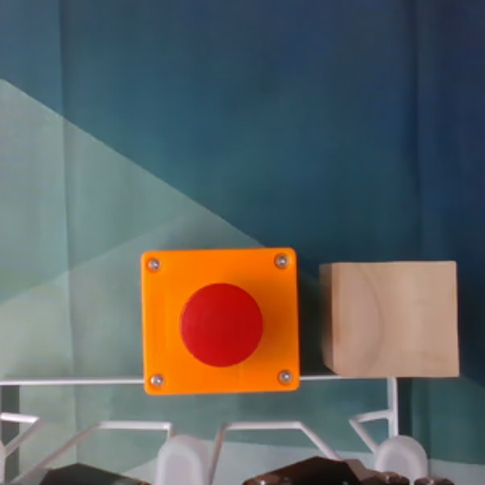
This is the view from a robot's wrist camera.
- Need depth of the wooden block from the camera.
- Along the camera's viewing axis, the wooden block is 0.374 m out.
- Does a 0.12 m opening suffice to grasp the orange box across its width? Write 1 for yes and 0 for no.
- 1
- Which is the more distant of the white cup rack and the orange box?
- Measured from the camera, the farther of the white cup rack and the orange box is the white cup rack.
